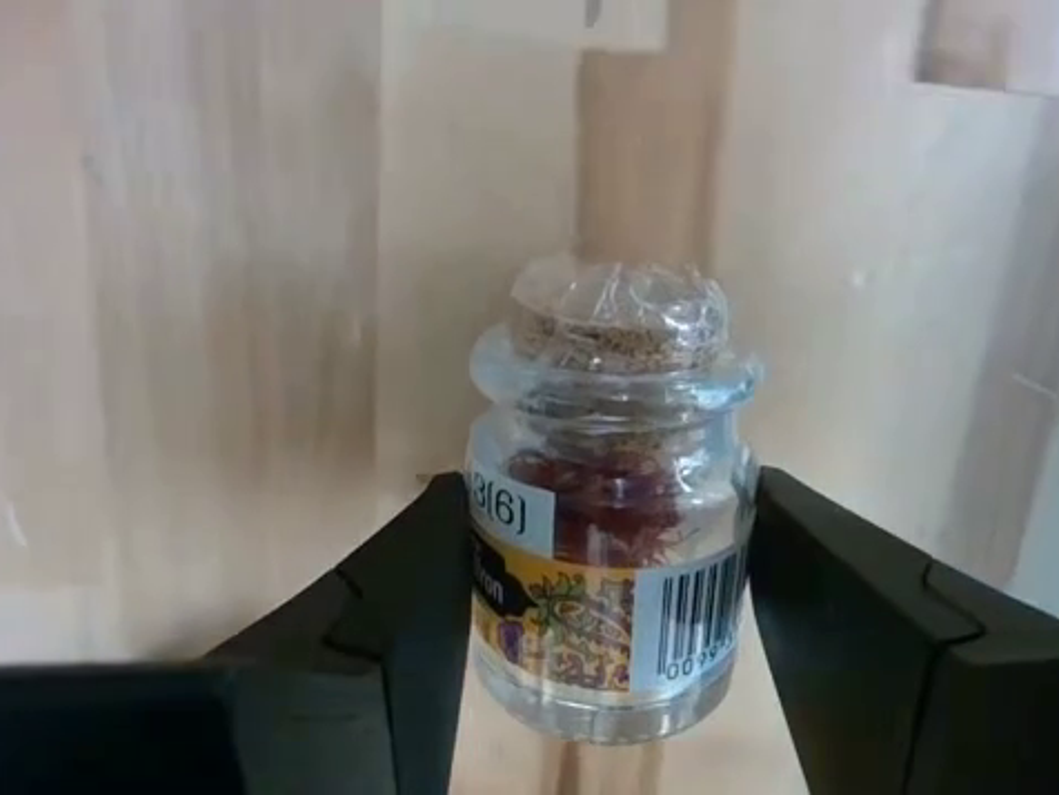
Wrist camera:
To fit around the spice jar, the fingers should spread 3.5 centimetres.
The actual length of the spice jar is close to 6.1 centimetres.
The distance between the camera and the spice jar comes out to 8.3 centimetres.
